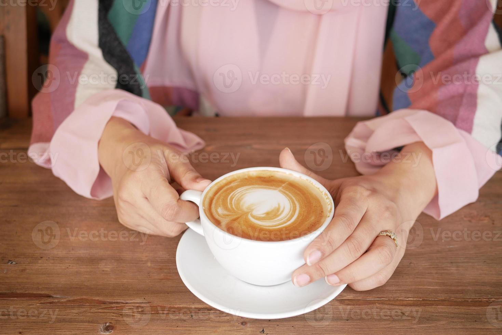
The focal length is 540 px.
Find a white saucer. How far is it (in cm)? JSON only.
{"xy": [241, 291], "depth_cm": 45.9}
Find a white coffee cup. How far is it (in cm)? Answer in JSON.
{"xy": [255, 251], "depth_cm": 42.8}
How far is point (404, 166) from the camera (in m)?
0.598
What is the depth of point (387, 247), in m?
0.486
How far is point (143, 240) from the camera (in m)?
0.543
